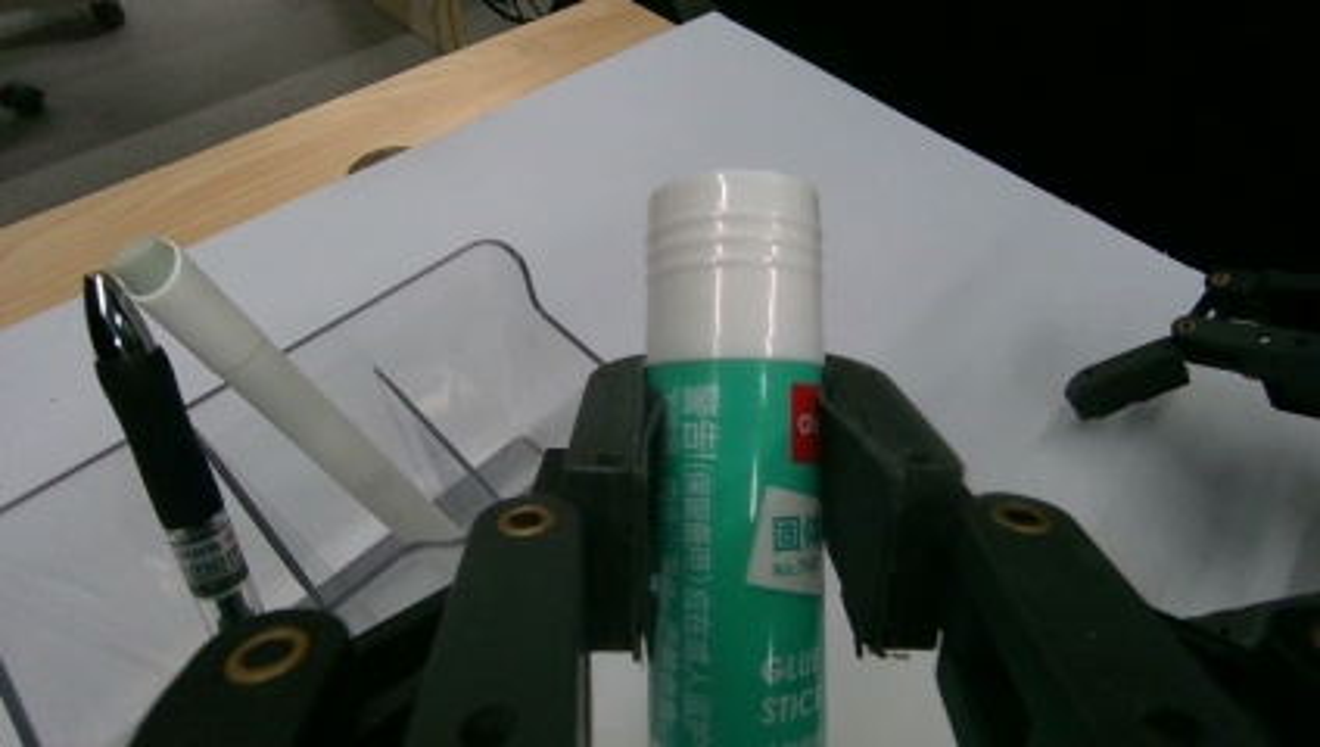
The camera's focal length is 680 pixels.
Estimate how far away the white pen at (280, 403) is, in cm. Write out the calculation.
Actual size ≈ 1.3 cm
Opposite edges: (265, 419), (306, 377)
Apparent size = √((306 − 265)² + (419 − 377)²) = 59 px
Depth = focal length × actual size ÷ apparent size = 680 × 1.3 ÷ 59 = 15.0 cm
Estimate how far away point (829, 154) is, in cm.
38.7
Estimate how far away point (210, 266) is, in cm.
30.4
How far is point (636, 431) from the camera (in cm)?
7.4
